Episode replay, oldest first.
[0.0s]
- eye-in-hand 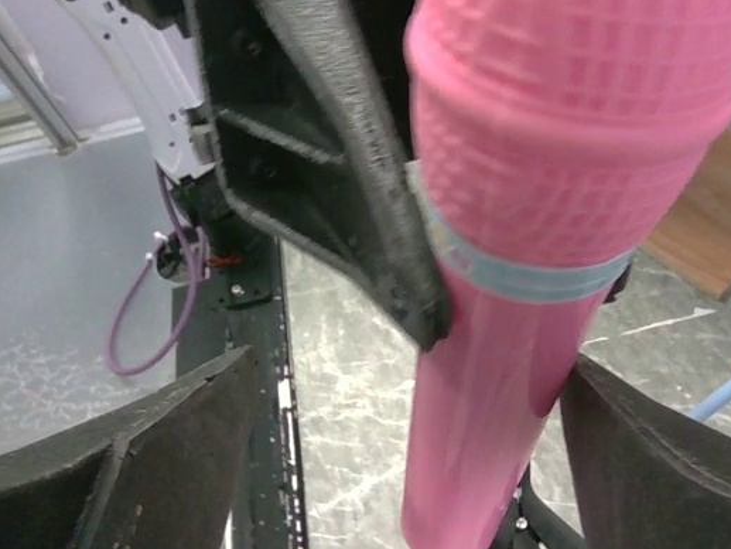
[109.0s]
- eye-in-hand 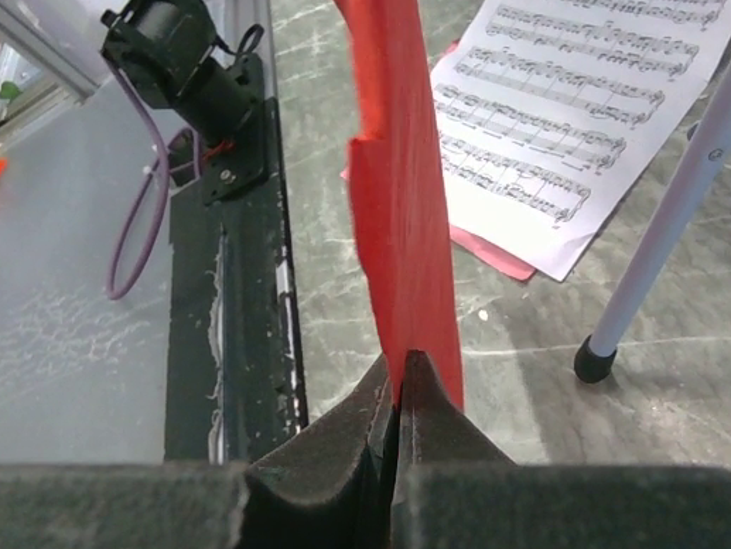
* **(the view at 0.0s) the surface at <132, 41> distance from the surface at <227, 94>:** 0.43 m
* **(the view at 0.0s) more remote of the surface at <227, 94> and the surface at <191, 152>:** the surface at <191, 152>
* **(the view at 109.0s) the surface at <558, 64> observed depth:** 0.45 m
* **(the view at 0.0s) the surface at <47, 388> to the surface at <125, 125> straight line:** 0.42 m
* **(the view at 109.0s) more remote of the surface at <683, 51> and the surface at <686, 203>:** the surface at <683, 51>
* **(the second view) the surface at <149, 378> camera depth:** 0.51 m
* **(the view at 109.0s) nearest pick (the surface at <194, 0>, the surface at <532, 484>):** the surface at <532, 484>
